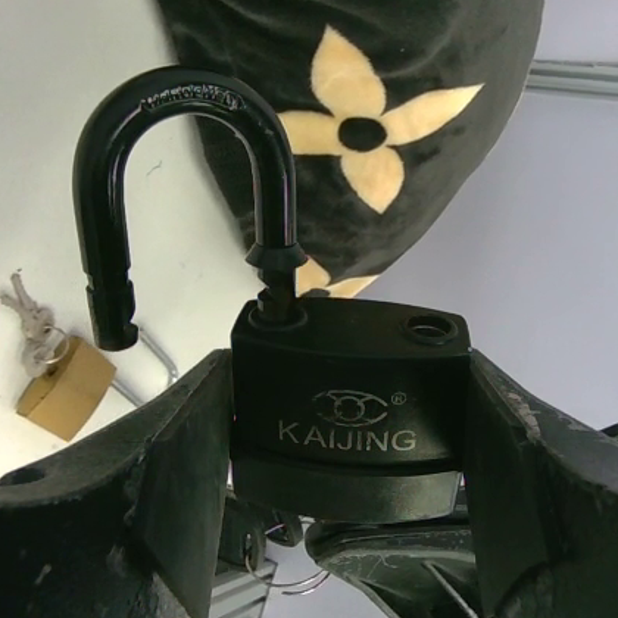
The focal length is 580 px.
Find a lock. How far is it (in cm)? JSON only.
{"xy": [350, 393], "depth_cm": 12.3}
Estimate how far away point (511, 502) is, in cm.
9.3
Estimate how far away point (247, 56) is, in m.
0.363
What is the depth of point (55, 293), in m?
0.351
